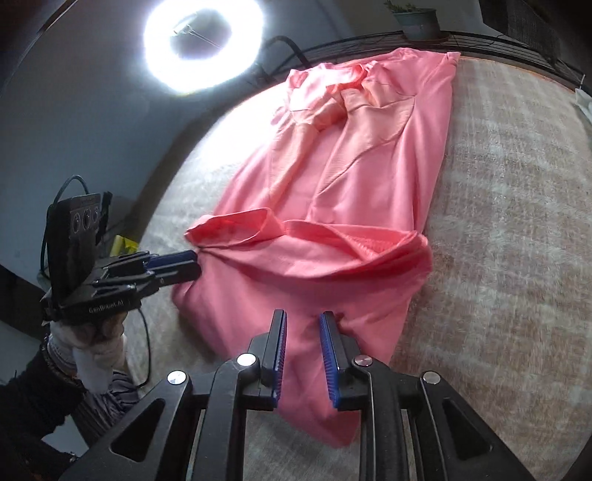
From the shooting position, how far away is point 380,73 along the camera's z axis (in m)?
0.187

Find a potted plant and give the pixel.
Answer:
[416, 20]

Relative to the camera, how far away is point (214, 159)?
362 mm

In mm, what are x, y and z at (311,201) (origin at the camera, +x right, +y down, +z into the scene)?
(12, -42, 180)

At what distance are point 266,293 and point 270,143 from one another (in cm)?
19.0

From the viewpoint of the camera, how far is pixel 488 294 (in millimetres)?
91

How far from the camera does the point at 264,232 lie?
0.161m

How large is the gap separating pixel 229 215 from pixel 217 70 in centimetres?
46.2

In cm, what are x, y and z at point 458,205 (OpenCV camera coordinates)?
(10.7, -3.2, 11.9)

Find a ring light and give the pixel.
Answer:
(201, 44)

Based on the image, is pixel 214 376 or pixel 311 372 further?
pixel 311 372

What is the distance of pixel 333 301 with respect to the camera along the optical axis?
120 millimetres

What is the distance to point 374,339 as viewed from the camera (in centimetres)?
10.0

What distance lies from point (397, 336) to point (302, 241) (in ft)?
0.269

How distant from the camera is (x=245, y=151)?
0.294m

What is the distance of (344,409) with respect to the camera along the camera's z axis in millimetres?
62

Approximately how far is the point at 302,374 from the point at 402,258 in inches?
3.13

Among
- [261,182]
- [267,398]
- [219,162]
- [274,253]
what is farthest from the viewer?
[219,162]

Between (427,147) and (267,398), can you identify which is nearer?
(267,398)
